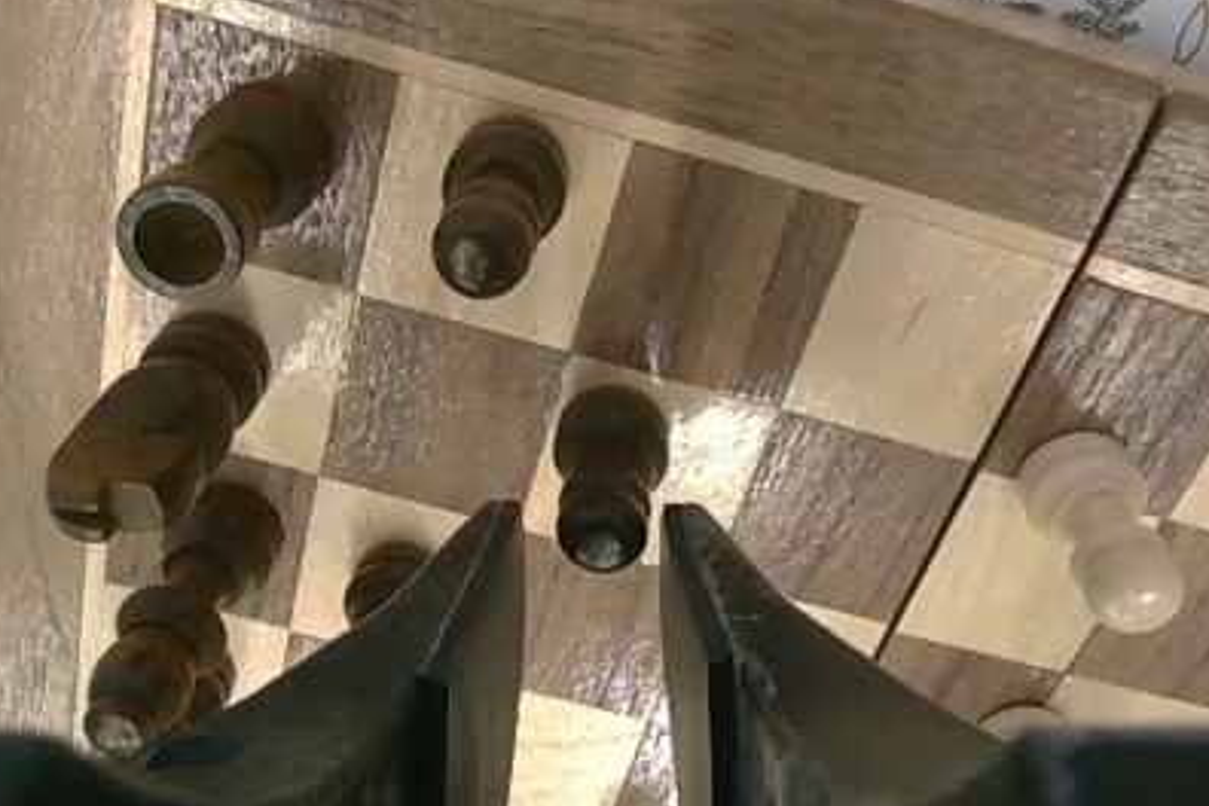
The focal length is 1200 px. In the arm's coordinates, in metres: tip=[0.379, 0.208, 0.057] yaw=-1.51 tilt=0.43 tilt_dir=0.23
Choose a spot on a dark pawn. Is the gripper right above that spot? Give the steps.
Dark pawn: pixel (609, 444)
Spot straight below the gripper: (584, 537)
Offset right in the picture ~ 0.002 m
Offset up in the picture ~ 0.007 m
Picture right, in the arm's axes = (cos(yaw), sin(yaw)) = (cos(-1.51), sin(-1.51)) = (0.061, -0.998)
Picture up, in the arm's axes = (-sin(yaw), cos(yaw)) = (0.998, 0.061)
Move = offset right * picture right + offset up * picture up = 0.002 * (0.061, -0.998) + 0.007 * (0.998, 0.061) = (0.007, -0.002) m
New position = tip + move = (0.379, 0.208) + (0.007, -0.002) = (0.386, 0.206) m
Distance to move = sqrt(0.007**2 + (-0.002)**2) = 0.007 m
Lined up (within 0.02 m)? 0.007 < 0.02, so yes
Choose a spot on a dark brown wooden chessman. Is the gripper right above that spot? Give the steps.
Dark brown wooden chessman: pixel (163, 676)
Spot straight below the gripper: (584, 537)
Offset right in the picture ~ -0.051 m
Offset up in the picture ~ -0.015 m
Picture right, in the arm's axes = (cos(yaw), sin(yaw)) = (cos(-1.51), sin(-1.51)) = (0.061, -0.998)
Picture up, in the arm's axes = (-sin(yaw), cos(yaw)) = (0.998, 0.061)
Move = offset right * picture right + offset up * picture up = -0.051 * (0.061, -0.998) + (-0.015) * (0.998, 0.061) = (-0.018, 0.050) m
New position = tip + move = (0.379, 0.208) + (-0.018, 0.050) = (0.361, 0.258) m
Distance to move = sqrt((-0.018)**2 + 0.050**2) = 0.053 m
Lined up (within 0.02 m)? 0.053 >= 0.02, so no
